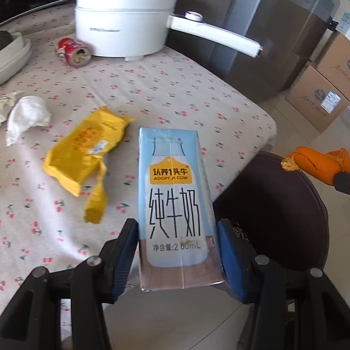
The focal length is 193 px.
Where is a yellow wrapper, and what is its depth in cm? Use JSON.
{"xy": [85, 151], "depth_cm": 20.0}
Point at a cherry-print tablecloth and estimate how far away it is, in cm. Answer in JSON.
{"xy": [29, 229], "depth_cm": 16.2}
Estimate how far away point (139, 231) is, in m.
0.104
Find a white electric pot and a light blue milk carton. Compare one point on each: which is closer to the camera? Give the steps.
White electric pot: at (122, 19), depth ≈ 25.5 cm
Light blue milk carton: at (174, 204), depth ≈ 11.2 cm
Compare the depths: 11.2 < 25.5
Answer: light blue milk carton
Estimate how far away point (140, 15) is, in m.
0.259
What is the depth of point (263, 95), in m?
0.821
